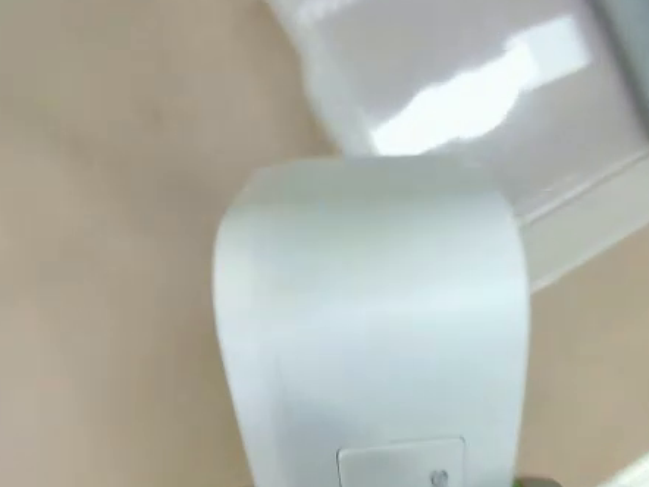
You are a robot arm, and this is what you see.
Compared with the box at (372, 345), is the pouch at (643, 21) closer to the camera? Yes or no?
No.
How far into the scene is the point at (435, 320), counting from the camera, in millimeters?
I'd say 73 millimeters.
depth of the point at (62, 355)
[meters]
Roughly 0.349 meters from the viewpoint.
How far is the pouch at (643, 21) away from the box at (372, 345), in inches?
My estimate is 12.3 inches.
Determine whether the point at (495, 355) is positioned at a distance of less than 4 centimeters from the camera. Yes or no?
No.
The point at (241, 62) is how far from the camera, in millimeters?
318 millimeters or so.
